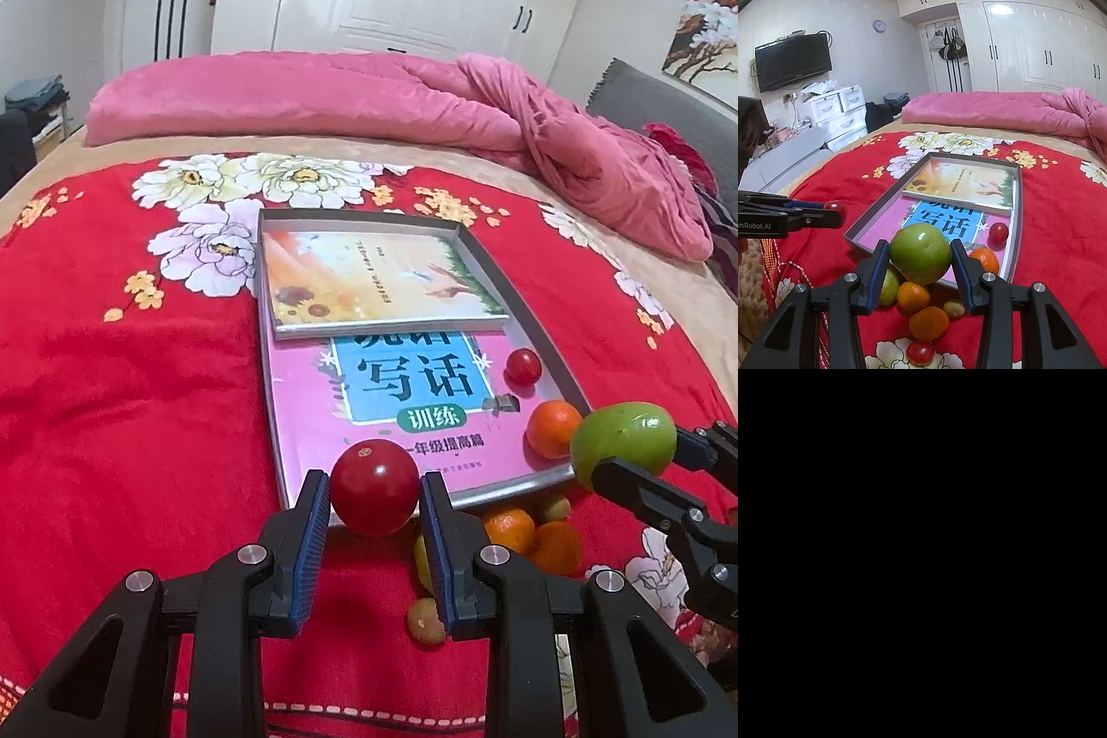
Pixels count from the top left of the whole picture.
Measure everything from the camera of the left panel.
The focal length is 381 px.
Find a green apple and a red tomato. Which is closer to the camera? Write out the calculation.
Green apple: pixel (624, 440), depth ≈ 13.3 cm
Red tomato: pixel (375, 487), depth ≈ 11.0 cm
Comparison: 11.0 < 13.3
Closer: red tomato
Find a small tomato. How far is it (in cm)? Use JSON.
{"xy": [523, 366], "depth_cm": 28.1}
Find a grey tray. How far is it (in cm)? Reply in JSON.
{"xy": [529, 322], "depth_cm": 31.6}
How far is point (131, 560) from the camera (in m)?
0.156
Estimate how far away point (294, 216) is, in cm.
34.2
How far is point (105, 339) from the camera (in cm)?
22.3
